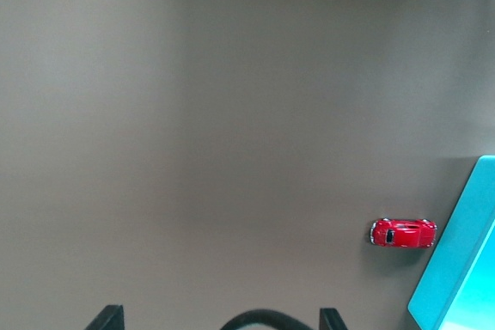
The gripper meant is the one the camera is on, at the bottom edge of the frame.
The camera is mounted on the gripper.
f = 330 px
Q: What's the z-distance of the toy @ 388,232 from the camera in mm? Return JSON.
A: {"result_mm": 524}
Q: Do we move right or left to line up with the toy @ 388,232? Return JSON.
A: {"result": "right"}
